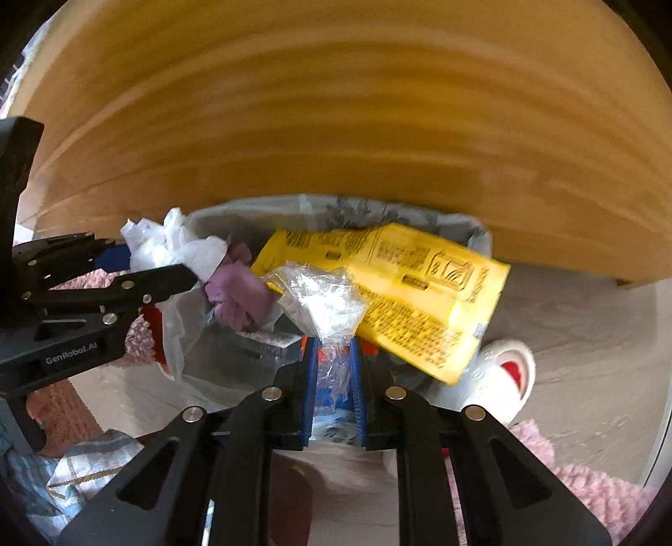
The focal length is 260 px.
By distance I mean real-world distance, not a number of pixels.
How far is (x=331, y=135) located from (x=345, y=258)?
0.10 metres

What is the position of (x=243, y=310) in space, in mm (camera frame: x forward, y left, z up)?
(239, 87, -31)

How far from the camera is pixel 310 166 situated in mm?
163

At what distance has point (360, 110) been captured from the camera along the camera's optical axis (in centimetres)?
10.9

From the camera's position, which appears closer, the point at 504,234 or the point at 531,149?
the point at 531,149

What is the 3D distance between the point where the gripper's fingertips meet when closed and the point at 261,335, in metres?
0.14

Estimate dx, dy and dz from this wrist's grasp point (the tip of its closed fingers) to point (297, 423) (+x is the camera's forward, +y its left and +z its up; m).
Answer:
(-0.063, 0.012, -0.005)

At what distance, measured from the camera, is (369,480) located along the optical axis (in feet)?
1.05

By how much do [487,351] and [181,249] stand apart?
377 millimetres

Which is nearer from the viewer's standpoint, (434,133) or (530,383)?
(434,133)

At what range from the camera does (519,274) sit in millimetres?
329

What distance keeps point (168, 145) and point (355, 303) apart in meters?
0.17

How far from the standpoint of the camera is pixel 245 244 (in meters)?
0.28

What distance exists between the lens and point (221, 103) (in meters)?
0.10

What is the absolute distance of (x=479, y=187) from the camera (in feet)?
0.49

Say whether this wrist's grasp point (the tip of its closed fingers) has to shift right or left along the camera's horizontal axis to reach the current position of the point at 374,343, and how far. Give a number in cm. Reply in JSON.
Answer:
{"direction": "right", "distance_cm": 2.6}

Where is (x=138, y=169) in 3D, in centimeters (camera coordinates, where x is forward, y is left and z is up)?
(16.4, 17.2, 9.5)

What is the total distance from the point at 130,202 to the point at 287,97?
0.25 m

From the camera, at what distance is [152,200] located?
0.22 metres

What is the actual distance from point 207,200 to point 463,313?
0.24 m

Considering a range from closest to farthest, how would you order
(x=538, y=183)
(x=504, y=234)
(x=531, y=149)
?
(x=531, y=149), (x=538, y=183), (x=504, y=234)

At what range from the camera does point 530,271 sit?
1.075ft

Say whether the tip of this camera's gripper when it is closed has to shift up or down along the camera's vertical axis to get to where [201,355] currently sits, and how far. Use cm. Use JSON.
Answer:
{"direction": "down", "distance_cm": 4.0}

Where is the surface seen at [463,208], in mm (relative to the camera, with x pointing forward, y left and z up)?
(181, -102, 55)

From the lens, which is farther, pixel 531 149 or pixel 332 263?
pixel 332 263

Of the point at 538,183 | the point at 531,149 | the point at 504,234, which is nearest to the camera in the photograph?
the point at 531,149

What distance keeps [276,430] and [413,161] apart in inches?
6.05
